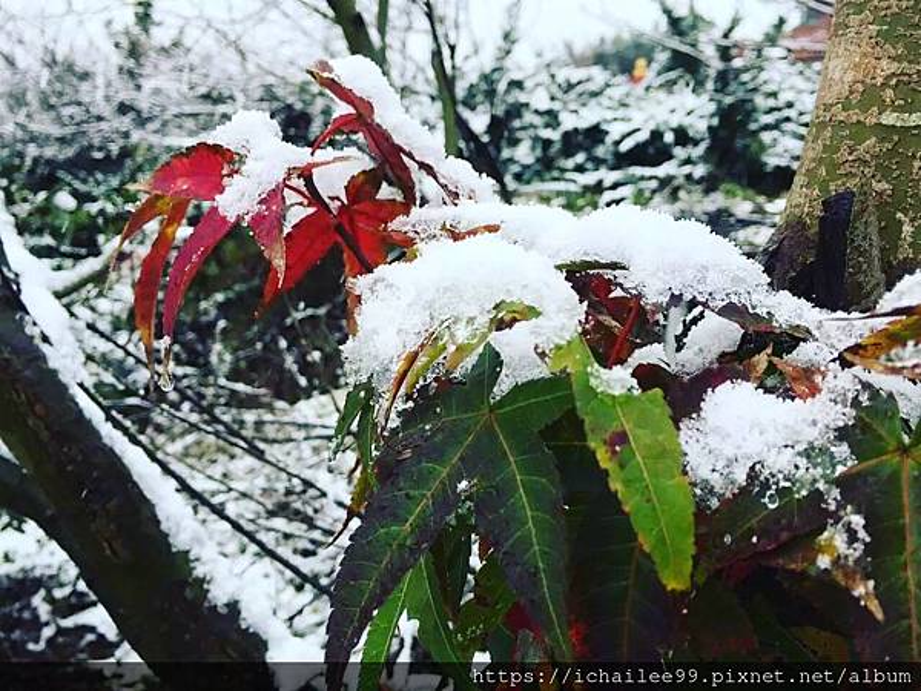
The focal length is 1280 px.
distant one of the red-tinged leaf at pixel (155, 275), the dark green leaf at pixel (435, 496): The red-tinged leaf.
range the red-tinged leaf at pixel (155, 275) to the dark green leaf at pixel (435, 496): 179 mm.
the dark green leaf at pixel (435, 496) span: 113 mm.
